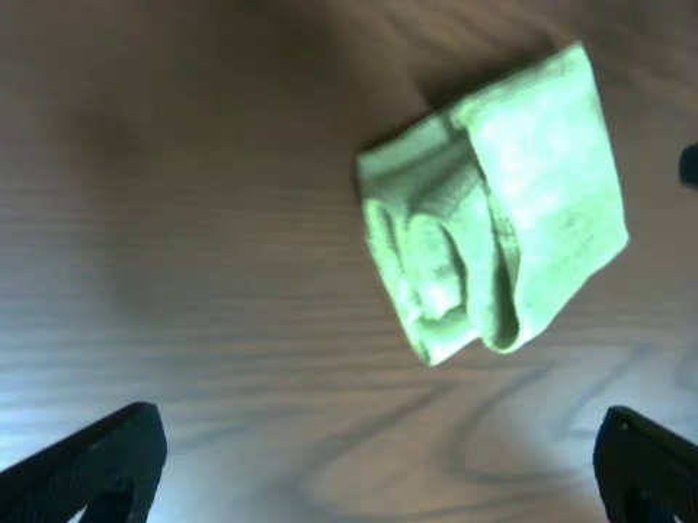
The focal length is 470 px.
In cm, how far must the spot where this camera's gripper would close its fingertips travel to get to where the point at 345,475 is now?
16.1

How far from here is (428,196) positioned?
21.4 centimetres

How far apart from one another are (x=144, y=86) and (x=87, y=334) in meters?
0.099

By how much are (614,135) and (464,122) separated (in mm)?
162

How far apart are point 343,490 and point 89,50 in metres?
0.223

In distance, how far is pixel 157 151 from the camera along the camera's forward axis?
0.630ft

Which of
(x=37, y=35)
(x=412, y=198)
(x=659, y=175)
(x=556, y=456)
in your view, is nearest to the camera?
(x=37, y=35)

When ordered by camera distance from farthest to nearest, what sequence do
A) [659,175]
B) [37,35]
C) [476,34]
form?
[659,175]
[476,34]
[37,35]

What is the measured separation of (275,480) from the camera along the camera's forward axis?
8.74 inches

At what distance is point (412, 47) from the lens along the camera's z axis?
239 millimetres

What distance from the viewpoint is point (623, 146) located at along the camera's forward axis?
1.040 ft

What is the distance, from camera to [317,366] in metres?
0.228

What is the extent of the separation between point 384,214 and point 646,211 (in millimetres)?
228

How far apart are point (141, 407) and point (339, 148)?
161 mm

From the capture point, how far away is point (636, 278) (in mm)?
333

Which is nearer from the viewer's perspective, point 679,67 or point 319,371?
point 319,371

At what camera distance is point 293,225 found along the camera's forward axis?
21.8 cm

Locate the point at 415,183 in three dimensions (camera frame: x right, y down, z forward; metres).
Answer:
(0.032, -0.037, 0.224)

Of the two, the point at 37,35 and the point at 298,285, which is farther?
the point at 298,285

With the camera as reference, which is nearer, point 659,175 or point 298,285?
point 298,285

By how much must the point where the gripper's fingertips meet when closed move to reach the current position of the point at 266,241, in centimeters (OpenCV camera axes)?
(-4.1, -4.3, 11.8)

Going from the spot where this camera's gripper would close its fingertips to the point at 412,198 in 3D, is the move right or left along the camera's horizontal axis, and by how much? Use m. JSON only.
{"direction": "right", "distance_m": 0.025}

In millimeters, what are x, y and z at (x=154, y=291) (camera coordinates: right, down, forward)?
(-78, 12, 195)

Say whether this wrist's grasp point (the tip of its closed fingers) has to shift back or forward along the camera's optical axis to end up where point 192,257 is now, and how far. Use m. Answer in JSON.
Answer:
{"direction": "forward", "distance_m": 0.105}

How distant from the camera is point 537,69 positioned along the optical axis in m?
0.230

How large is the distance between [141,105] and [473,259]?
15.4cm

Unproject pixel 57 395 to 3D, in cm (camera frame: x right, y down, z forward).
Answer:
(-10.9, 5.1, 18.2)
